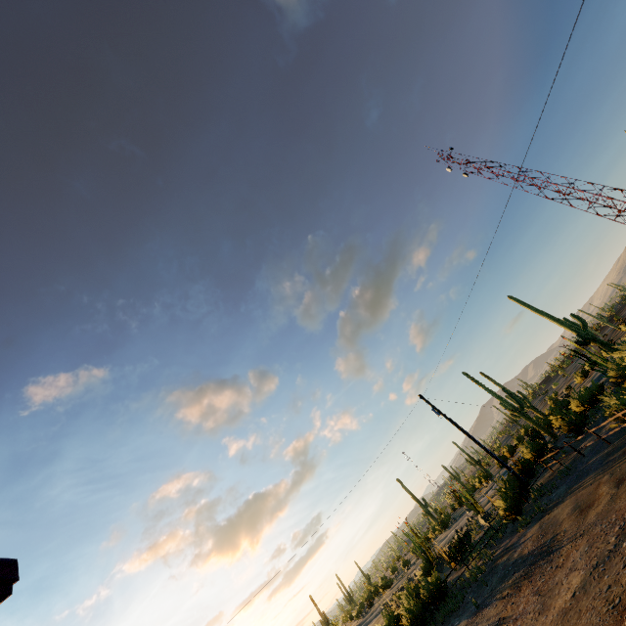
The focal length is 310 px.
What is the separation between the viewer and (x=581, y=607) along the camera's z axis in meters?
6.89

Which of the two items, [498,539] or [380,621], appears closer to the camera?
[498,539]

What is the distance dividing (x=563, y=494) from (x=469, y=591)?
684 cm

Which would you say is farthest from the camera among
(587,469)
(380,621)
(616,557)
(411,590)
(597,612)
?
(380,621)

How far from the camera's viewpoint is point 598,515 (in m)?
10.1

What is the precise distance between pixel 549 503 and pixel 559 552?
6.45m

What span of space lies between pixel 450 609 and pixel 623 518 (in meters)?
11.7

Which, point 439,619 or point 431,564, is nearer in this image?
point 439,619

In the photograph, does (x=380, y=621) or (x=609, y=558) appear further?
(x=380, y=621)

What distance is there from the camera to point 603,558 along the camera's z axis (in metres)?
7.68

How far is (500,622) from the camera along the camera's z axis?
33.3ft

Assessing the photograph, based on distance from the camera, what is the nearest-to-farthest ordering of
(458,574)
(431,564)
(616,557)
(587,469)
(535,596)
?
(616,557) < (535,596) < (587,469) < (458,574) < (431,564)

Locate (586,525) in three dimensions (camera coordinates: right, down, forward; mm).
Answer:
(8864, 6898, 10148)

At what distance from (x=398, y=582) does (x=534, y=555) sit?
55676mm

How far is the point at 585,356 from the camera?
77.1 ft

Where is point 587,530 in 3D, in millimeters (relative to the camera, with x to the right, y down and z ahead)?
(8588, 6812, 9797)

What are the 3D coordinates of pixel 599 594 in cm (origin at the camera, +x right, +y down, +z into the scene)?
(615, 604, 673)

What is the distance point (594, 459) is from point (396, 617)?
54.7 ft

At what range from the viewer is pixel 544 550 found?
11727 mm

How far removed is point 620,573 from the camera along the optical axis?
6.65 metres

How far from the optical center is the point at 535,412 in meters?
36.7

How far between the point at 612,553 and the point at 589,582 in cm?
94

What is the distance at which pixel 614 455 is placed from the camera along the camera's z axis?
1320 cm
